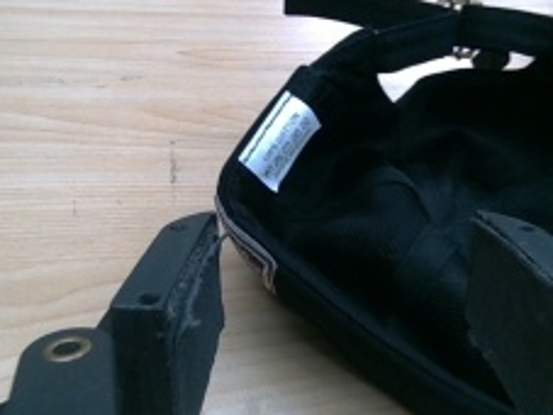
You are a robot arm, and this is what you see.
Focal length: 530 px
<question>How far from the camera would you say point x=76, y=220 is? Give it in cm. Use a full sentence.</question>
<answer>Point x=76, y=220 lies at roughly 22.7 cm from the camera.</answer>
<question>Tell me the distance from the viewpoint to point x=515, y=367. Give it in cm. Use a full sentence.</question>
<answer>The range from the camera to point x=515, y=367 is 8.5 cm.</answer>
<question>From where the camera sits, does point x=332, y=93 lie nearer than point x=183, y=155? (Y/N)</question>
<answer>Y</answer>
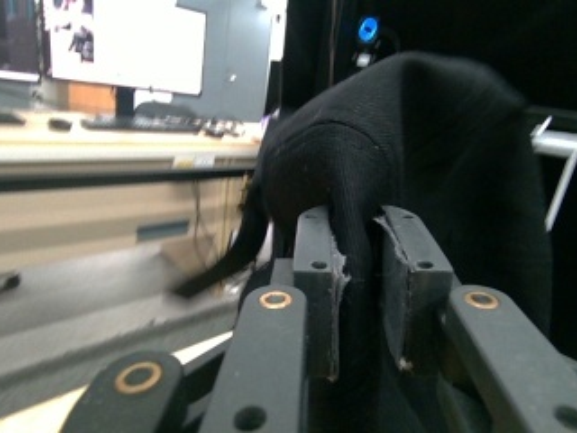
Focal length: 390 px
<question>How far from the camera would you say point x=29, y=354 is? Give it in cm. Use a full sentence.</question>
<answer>Point x=29, y=354 lies at roughly 135.4 cm from the camera.</answer>
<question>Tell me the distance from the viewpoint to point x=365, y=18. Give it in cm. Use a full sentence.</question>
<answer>The range from the camera to point x=365, y=18 is 142.8 cm.</answer>
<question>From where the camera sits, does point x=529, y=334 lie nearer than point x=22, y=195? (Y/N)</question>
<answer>Y</answer>
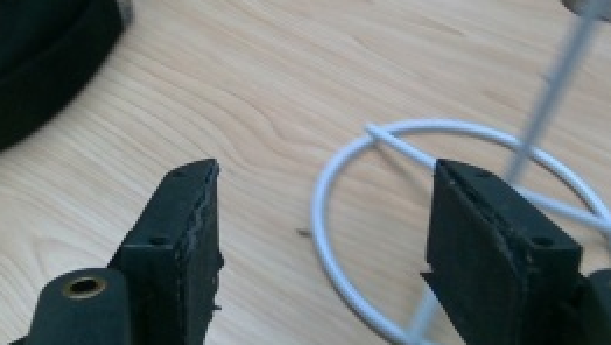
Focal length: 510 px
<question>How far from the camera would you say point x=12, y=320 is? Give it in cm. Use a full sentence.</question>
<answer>Point x=12, y=320 lies at roughly 18.8 cm from the camera.</answer>
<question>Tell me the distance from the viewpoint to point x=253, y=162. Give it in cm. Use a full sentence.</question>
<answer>The range from the camera to point x=253, y=162 is 25.3 cm.</answer>
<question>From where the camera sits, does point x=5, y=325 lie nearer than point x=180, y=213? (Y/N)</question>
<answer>N</answer>
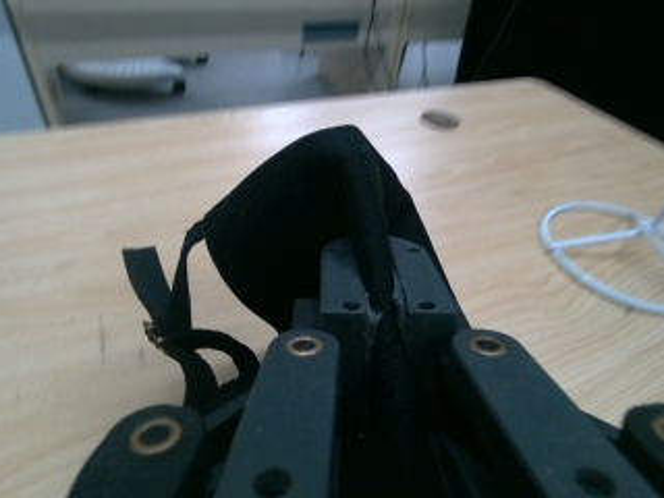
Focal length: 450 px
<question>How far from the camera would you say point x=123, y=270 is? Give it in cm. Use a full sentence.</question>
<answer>Point x=123, y=270 lies at roughly 30.9 cm from the camera.</answer>
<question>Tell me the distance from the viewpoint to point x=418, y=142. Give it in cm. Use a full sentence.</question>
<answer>The range from the camera to point x=418, y=142 is 50.3 cm.</answer>
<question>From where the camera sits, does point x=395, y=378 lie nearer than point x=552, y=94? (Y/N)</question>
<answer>Y</answer>
